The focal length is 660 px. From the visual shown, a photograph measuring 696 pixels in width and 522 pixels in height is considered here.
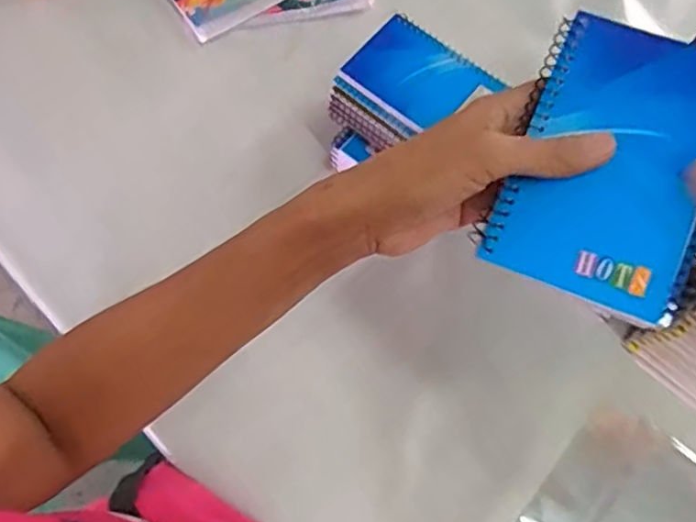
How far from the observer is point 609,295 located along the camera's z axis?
294 mm

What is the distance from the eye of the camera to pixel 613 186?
300 mm

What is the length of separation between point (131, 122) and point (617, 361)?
0.51m

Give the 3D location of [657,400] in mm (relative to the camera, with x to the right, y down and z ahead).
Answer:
(265, 118, 580)

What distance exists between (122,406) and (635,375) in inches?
17.12

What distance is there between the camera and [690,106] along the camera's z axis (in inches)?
12.14

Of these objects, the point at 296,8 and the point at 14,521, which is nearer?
the point at 14,521

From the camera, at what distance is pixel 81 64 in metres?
0.65

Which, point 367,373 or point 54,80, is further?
point 54,80

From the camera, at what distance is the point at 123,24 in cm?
64.3

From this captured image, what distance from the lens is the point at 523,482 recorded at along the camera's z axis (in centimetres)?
54.6

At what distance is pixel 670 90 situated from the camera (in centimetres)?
31.1

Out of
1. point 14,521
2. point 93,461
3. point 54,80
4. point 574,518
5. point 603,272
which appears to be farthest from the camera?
point 54,80

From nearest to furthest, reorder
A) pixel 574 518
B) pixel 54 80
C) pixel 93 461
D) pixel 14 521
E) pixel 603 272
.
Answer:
pixel 14 521
pixel 603 272
pixel 93 461
pixel 574 518
pixel 54 80

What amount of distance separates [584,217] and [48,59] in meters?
0.57

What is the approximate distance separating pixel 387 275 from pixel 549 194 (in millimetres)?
292

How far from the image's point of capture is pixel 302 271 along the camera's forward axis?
0.33 meters

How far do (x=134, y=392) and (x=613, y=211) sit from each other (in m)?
0.26

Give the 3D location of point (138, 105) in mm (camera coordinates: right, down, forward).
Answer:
(-212, -157, 647)

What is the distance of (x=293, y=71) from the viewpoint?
662mm

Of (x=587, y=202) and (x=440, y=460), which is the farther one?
(x=440, y=460)

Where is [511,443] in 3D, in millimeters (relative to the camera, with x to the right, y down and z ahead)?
(134, 150, 556)

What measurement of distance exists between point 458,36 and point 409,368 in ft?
1.15
